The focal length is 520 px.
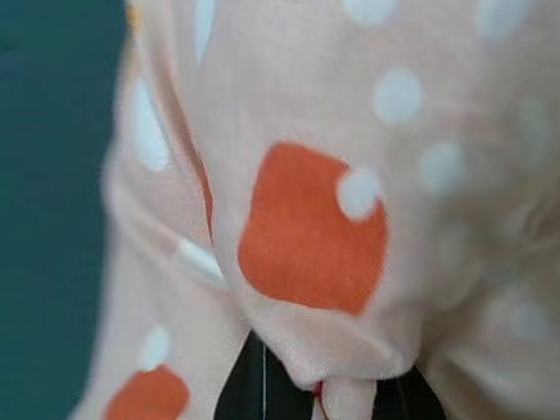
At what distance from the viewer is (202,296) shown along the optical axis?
10.4 centimetres

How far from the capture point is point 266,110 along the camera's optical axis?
0.228ft

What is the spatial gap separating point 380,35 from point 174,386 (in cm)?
7.8

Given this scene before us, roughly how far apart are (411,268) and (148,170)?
62mm

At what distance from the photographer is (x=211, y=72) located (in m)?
0.077

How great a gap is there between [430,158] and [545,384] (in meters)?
0.062

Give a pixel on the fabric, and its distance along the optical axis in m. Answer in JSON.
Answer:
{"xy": [320, 347], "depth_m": 0.070}

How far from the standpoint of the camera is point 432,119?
64 mm

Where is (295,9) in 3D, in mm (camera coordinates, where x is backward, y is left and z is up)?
(-66, -2, 25)

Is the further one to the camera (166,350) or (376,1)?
(166,350)

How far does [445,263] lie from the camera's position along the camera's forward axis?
0.071m

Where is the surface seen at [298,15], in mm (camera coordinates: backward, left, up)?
(-66, -2, 24)

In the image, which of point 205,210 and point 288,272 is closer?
point 288,272

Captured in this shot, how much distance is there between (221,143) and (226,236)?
14 mm

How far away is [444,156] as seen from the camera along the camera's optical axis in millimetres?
65

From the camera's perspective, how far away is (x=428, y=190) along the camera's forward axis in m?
0.066

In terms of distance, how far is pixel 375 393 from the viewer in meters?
0.070
